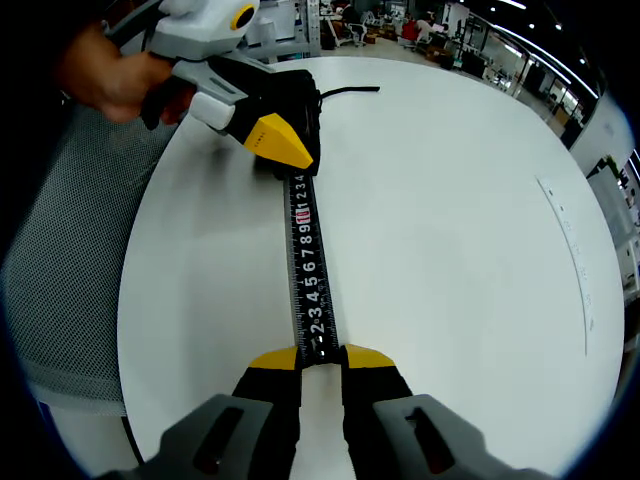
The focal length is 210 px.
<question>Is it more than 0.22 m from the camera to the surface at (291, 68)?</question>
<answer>yes</answer>
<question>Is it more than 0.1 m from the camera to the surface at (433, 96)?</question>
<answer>yes</answer>
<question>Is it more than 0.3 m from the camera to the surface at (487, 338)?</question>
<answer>no</answer>
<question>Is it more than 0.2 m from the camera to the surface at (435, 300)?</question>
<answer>no</answer>
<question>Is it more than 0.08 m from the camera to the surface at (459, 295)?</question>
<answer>yes</answer>
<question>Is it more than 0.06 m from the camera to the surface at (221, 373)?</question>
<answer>yes</answer>
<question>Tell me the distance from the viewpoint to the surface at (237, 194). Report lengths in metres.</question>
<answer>0.175 m</answer>
